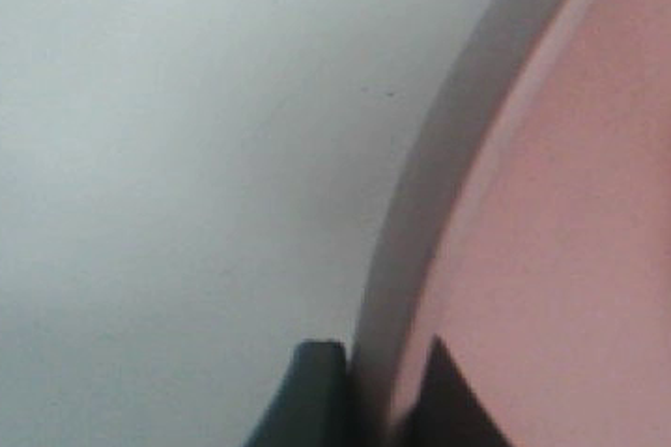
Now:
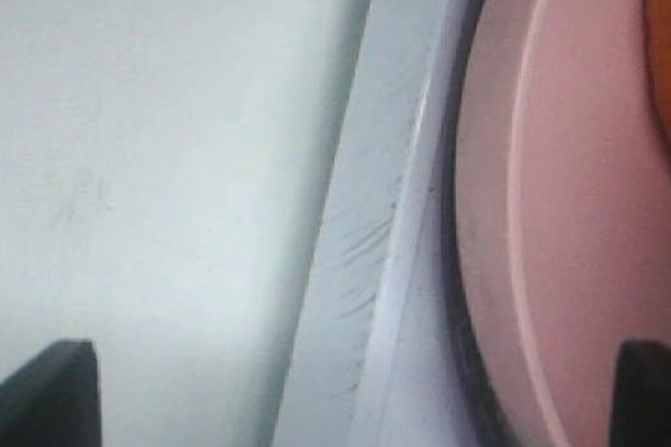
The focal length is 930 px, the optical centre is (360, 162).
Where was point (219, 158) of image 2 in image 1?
out of view
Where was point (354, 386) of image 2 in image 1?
out of view
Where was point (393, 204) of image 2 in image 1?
out of view
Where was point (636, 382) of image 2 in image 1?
on the gripper
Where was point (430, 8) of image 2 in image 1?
out of view
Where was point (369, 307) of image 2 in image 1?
out of view
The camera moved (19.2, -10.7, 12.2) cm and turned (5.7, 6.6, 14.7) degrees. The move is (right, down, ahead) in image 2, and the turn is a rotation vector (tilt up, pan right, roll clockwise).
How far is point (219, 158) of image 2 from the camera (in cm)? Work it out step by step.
Match in image 1: out of view, so can't triangulate
Estimated depth ≈ 22.8 cm
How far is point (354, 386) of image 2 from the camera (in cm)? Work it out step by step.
Match in image 1: out of view, so can't triangulate
Estimated depth ≈ 19.5 cm
